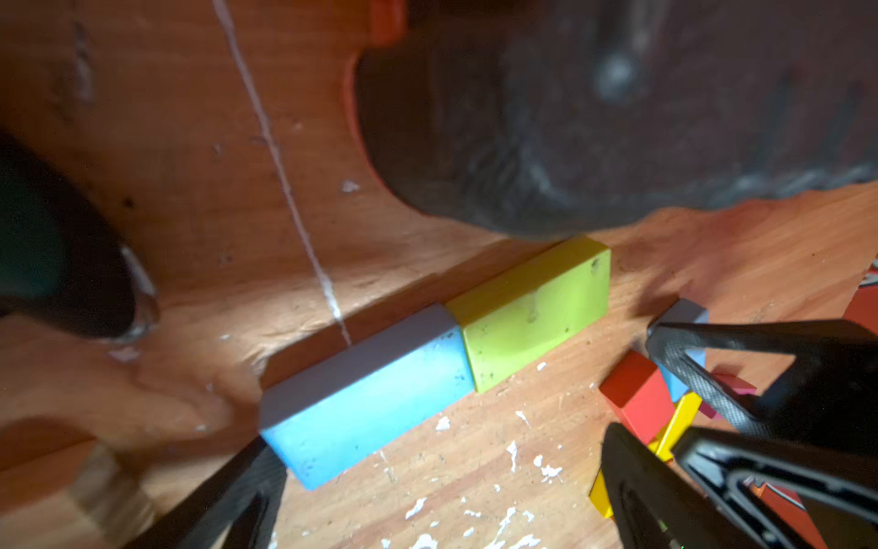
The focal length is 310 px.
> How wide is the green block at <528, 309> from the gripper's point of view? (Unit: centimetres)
The real-world width of the green block at <528, 309> is close to 3.3 cm.
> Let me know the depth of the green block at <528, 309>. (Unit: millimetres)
The z-distance from the camera to the green block at <528, 309> is 103 mm.
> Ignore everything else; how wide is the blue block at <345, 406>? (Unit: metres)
From the image, the width of the blue block at <345, 406> is estimated at 0.031 m.
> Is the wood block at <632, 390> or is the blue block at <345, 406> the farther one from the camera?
Between the wood block at <632, 390> and the blue block at <345, 406>, the object deeper in the scene is the wood block.
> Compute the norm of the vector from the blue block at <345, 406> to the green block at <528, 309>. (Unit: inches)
A straight line from the blue block at <345, 406> to the green block at <528, 309> would be 2.5 in long.
